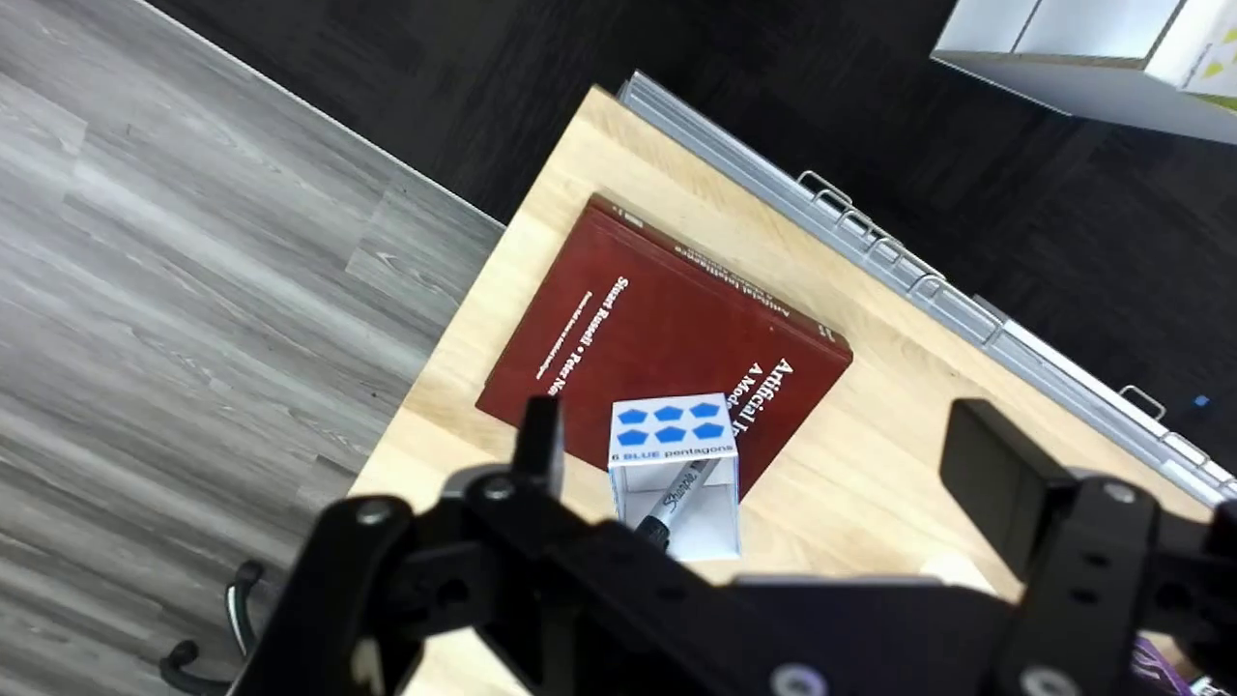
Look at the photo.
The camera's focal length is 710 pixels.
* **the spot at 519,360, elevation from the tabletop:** 36 millimeters
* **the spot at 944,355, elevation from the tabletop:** 0 millimeters
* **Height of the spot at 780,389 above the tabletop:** 38 millimeters
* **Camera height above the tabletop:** 552 millimeters
